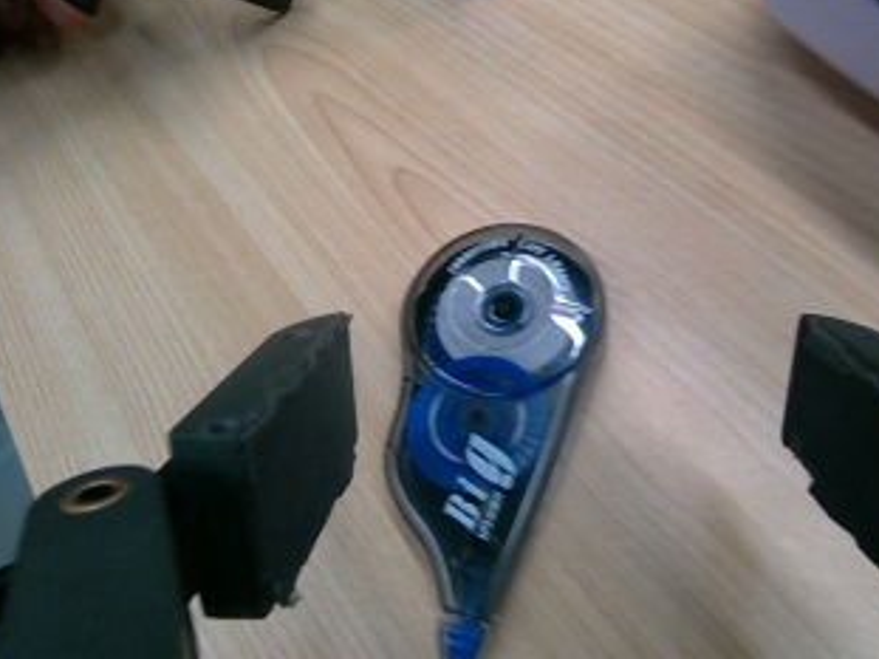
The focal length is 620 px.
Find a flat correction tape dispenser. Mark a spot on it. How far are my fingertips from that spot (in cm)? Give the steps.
Where the fingertips would meet: at (569, 366), depth ≈ 11.2 cm
Flat correction tape dispenser: at (496, 405), depth ≈ 13.4 cm
Forward = object depth - fingertip depth = 13.4 - 11.2 = 2.2 cm
Right of the fingertips ≈ -1.4 cm
Down from the fingertips ≈ 1.0 cm
Total distance = √(forward² + right² + down²) = √(2.2² + (-1.4)² + 1.0²) = 2.8 cm
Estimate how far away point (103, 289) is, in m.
0.18
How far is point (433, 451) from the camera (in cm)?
13.0
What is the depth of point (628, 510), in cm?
13.2
